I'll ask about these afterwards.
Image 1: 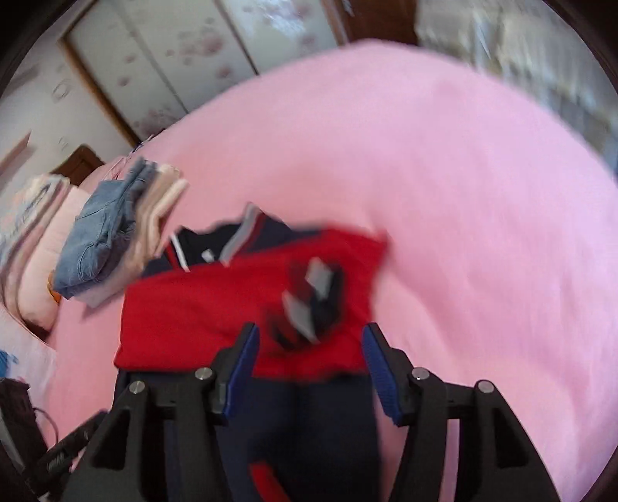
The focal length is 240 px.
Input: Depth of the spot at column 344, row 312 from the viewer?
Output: About 16.3 cm.
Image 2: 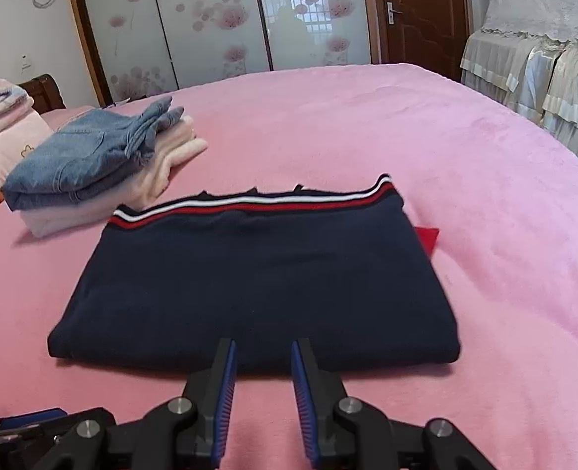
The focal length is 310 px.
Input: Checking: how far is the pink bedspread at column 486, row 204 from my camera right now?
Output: About 29.7 cm.
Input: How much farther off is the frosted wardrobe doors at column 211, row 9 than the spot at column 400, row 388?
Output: About 149.6 cm.
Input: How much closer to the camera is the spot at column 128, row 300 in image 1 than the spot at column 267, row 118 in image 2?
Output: 38.1 cm.
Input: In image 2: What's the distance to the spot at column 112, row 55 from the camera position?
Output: About 182.3 cm.
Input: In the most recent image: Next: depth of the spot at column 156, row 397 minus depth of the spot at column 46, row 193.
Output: About -18.5 cm.
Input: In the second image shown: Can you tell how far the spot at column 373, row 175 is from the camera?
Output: About 37.1 cm.
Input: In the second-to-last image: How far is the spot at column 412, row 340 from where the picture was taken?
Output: About 15.4 cm.
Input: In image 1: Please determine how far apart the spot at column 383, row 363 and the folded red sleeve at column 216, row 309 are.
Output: About 16.5 cm.
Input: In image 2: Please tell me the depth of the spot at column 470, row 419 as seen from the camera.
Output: About 13.3 cm.
